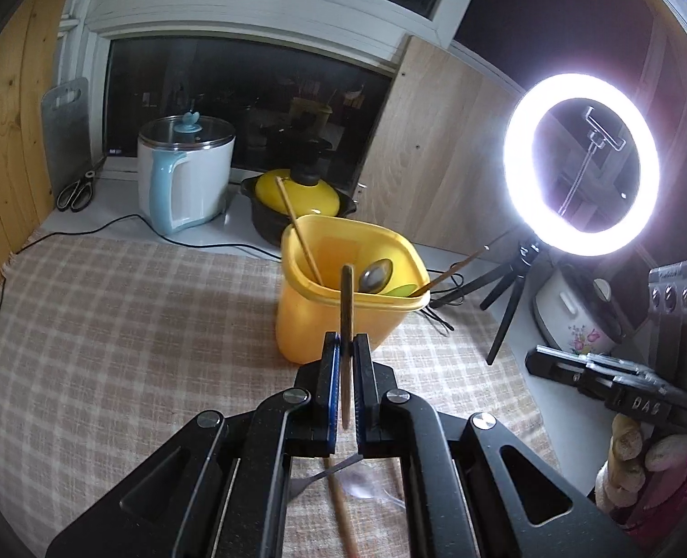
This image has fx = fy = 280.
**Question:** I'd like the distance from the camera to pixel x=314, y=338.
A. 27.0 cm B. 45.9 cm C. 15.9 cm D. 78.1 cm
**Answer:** A.

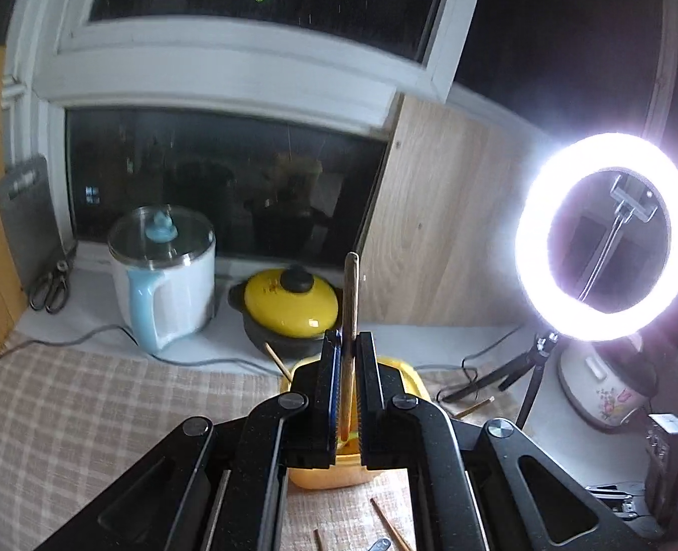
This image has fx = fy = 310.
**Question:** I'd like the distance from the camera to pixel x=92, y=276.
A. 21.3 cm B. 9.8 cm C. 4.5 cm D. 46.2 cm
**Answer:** D.

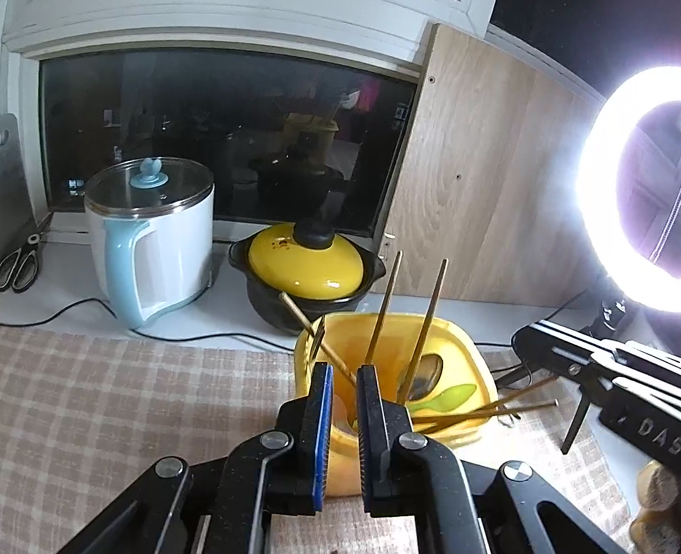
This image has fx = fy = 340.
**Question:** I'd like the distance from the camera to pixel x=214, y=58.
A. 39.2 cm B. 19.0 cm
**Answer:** A.

